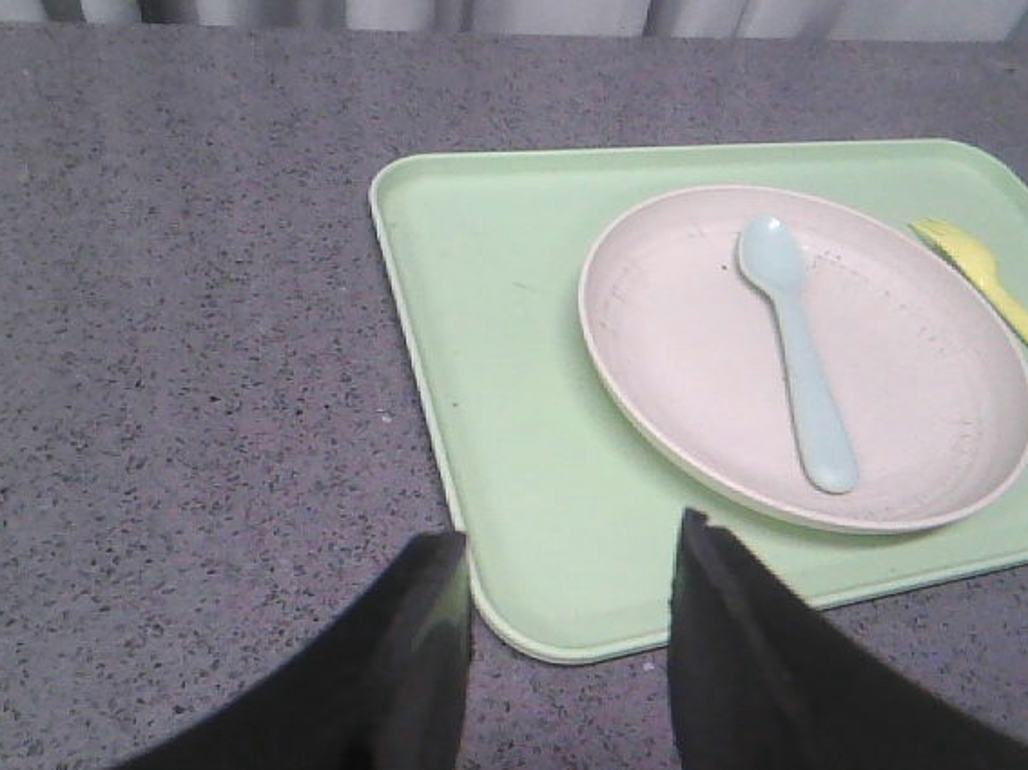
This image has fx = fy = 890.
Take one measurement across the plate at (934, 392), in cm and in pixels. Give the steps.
Physical size ≈ 19.6 cm
Edges: (589, 252), (1024, 469)
Apparent size = sqrt((1024 - 589)^2 + (469 - 252)^2) = 486 px
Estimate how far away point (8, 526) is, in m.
0.292
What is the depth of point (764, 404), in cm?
38.2
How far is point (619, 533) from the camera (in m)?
0.330
